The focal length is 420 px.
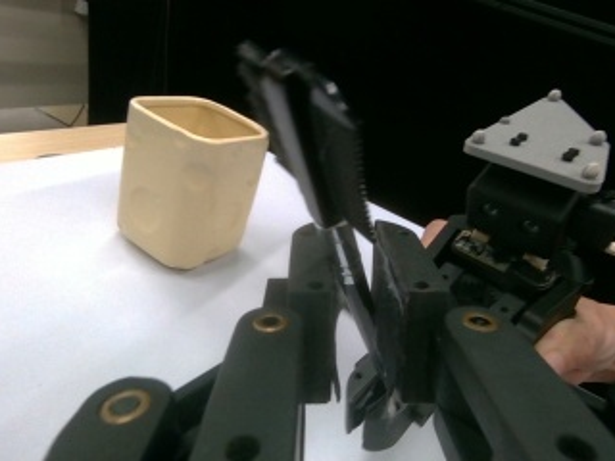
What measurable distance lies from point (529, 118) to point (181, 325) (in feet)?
0.759

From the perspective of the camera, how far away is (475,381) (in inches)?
2.27

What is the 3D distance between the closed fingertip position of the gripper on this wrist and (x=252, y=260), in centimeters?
25.4

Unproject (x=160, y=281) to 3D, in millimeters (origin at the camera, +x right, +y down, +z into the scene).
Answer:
(-106, 37, 300)

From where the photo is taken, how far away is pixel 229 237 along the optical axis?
1.094 ft

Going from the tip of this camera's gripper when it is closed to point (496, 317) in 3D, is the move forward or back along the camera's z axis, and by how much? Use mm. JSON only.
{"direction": "back", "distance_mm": 42}

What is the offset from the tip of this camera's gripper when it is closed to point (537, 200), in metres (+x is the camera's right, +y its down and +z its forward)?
(0.087, -0.020, 0.063)

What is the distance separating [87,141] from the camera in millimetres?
497

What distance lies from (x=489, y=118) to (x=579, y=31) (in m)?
0.222

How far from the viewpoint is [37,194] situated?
341mm

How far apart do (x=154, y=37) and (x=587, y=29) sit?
3.674ft

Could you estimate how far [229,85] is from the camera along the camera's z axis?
122.2 cm

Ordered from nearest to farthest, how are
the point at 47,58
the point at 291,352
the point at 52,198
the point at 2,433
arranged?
the point at 291,352 → the point at 2,433 → the point at 52,198 → the point at 47,58

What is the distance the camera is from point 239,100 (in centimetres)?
121.6

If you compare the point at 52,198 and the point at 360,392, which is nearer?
the point at 360,392

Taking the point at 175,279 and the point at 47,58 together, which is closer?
the point at 175,279

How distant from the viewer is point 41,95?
1429 millimetres

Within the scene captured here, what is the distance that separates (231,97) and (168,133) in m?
1.031

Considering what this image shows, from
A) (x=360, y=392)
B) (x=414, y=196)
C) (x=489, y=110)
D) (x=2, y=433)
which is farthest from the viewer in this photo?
(x=414, y=196)

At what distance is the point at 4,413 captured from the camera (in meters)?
0.191

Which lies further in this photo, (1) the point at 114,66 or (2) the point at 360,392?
(1) the point at 114,66

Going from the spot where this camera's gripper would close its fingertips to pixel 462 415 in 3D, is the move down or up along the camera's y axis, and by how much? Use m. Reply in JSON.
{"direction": "down", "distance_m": 0.023}

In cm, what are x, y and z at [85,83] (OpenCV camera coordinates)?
(-82.0, -54.3, 154.1)

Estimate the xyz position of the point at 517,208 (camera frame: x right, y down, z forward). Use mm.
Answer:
(91, -10, 179)

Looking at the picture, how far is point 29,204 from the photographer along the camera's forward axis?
328mm

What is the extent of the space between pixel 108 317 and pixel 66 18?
153.4cm

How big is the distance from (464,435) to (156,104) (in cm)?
30.2
